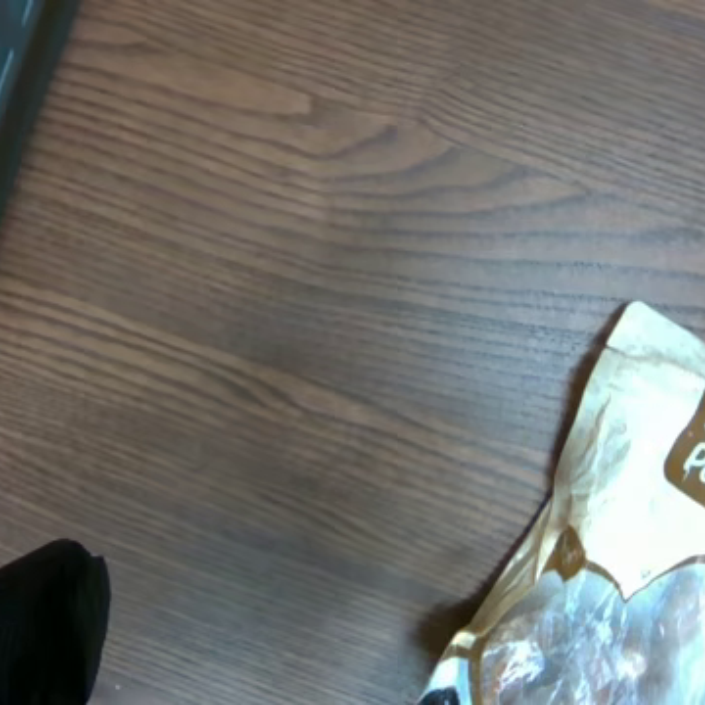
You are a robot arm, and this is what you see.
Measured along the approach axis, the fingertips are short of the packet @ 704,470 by 14.1 cm.
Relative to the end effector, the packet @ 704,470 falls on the right.
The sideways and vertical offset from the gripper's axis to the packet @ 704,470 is 12.4 cm right and 8.4 cm down.
